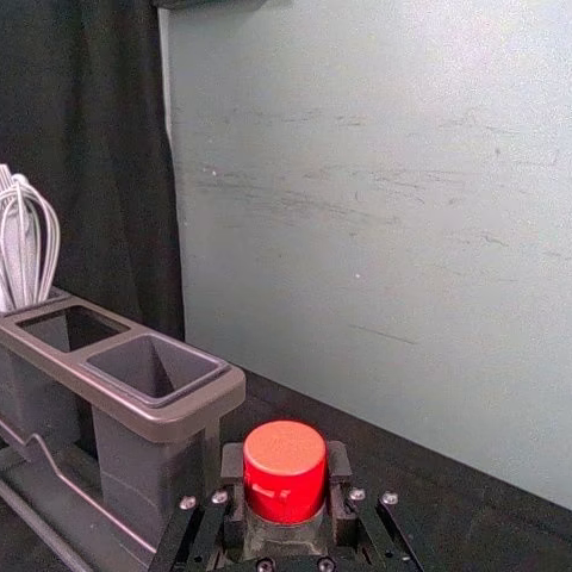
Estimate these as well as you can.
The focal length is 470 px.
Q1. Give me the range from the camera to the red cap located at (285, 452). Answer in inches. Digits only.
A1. 5.5

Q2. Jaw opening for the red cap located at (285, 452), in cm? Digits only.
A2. 2.4

